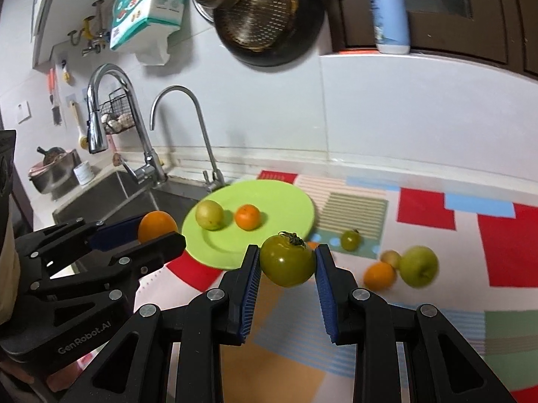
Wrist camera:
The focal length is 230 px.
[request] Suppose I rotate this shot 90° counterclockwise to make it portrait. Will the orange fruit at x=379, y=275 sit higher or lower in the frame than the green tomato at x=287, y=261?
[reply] higher
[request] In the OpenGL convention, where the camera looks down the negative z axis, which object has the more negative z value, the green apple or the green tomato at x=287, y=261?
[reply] the green apple
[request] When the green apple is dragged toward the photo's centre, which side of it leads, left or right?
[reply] left
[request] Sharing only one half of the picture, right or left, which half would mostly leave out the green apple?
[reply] left
